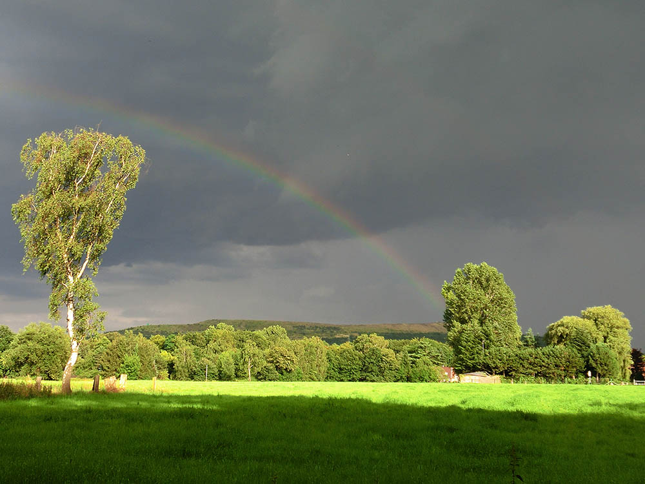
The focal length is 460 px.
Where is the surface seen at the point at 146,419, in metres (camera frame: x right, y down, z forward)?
(-7.12, 7.15, 18.55)

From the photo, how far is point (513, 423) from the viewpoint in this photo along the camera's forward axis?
64.1 ft

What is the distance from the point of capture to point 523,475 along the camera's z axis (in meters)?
10.8

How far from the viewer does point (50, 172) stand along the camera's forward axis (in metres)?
38.5

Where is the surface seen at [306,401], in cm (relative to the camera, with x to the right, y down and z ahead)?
(-101, 980, 2833)

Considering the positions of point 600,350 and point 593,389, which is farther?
point 600,350

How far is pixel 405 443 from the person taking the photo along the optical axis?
14.5 meters

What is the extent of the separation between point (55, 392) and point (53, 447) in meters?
23.3

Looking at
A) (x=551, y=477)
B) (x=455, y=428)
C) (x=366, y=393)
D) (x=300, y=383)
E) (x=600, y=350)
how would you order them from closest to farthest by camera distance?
(x=551, y=477) → (x=455, y=428) → (x=366, y=393) → (x=300, y=383) → (x=600, y=350)

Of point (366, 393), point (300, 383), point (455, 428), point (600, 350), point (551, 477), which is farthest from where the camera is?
point (600, 350)

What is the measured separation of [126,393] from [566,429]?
28699mm

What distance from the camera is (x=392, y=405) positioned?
26.0 meters

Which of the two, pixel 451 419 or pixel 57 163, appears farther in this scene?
pixel 57 163

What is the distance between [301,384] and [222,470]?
48517 millimetres

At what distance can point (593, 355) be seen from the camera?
79188 millimetres

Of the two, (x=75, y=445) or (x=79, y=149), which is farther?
(x=79, y=149)

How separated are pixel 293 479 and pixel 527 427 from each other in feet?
43.1

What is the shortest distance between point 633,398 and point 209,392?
32.2 m

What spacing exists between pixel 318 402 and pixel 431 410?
684 centimetres

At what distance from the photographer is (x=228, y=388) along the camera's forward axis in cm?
4922

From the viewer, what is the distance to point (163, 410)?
70.7ft

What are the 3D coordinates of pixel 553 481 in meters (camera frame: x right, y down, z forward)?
(5.15, 5.33, 10.23)

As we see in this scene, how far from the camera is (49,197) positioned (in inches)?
1512
